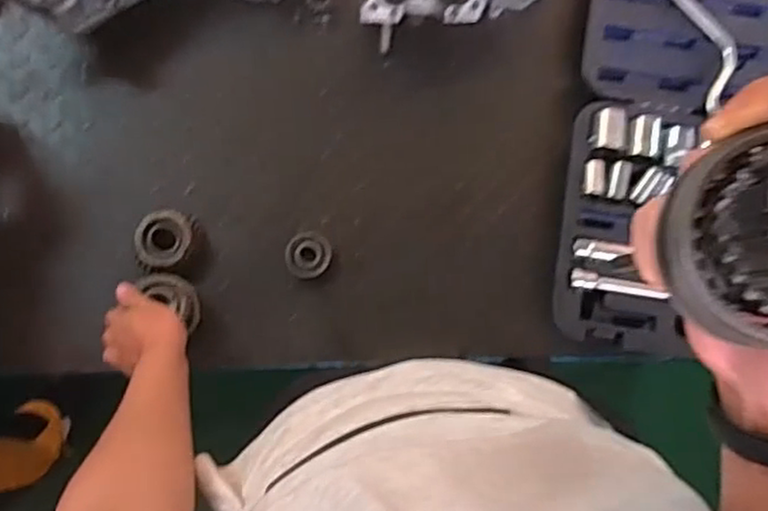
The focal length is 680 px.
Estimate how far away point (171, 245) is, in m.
0.75
